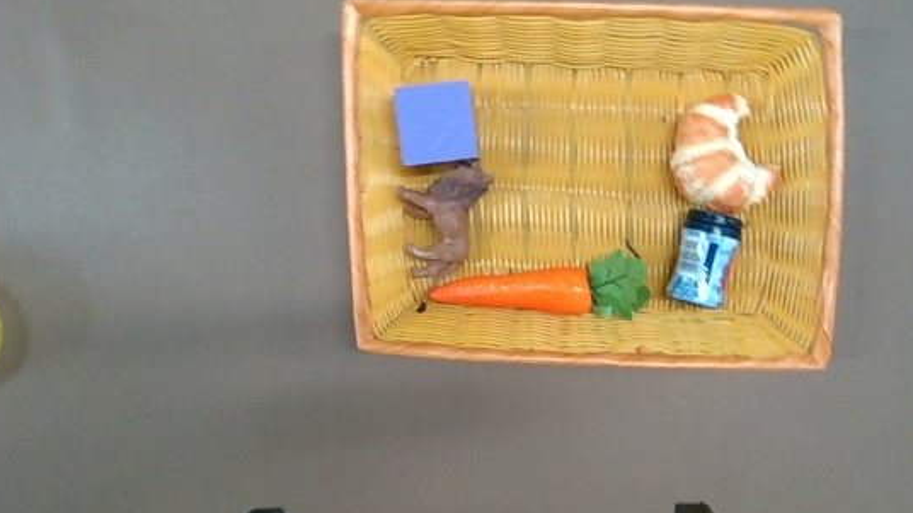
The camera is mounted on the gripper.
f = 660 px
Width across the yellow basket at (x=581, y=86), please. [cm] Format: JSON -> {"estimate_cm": 39.5}
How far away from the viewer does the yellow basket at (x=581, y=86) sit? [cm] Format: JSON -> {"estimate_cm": 57.5}
